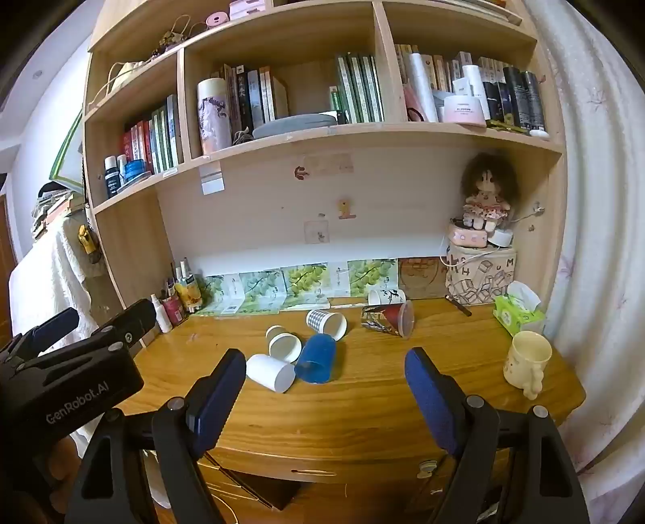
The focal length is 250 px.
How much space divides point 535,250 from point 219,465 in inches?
36.84

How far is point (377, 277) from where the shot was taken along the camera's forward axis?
0.76 metres

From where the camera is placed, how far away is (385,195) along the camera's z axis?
0.65 m

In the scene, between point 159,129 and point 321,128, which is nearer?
point 321,128

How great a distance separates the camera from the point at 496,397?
34.4cm

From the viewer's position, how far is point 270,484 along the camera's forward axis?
653 mm

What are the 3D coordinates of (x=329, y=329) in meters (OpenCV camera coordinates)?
(0.007, 0.103, 0.566)

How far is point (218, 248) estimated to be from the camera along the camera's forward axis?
2.522 feet

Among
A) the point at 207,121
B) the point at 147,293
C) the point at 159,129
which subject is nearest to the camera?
the point at 207,121

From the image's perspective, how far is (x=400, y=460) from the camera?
11.73 inches

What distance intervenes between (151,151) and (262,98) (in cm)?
35.4

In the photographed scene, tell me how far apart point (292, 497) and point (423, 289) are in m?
0.98

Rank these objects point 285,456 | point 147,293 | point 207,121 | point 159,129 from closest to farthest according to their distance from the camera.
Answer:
point 285,456, point 207,121, point 159,129, point 147,293

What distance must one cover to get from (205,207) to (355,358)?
637 millimetres

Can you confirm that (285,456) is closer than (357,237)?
Yes

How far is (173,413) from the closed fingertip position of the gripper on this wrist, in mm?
84

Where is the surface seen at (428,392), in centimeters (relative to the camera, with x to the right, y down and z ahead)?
(4.1, 4.3, 8.8)

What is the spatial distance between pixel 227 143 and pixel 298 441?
0.55m

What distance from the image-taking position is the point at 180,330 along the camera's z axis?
27.35 inches

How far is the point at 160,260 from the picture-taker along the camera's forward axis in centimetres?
72.0

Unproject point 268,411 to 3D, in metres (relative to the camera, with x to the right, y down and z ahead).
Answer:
(-0.107, 0.234, 0.410)

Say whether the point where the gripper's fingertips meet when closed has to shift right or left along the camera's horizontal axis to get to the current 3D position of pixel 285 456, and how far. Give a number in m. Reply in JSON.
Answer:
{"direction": "left", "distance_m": 0.066}

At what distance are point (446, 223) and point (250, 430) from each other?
0.72m

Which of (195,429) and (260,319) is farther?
(260,319)

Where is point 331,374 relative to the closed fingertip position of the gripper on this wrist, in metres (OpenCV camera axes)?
(0.009, 0.145, 0.356)

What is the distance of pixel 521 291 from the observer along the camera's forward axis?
46.4 centimetres

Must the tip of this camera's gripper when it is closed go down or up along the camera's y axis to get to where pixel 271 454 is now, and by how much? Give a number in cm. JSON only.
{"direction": "down", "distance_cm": 23.5}
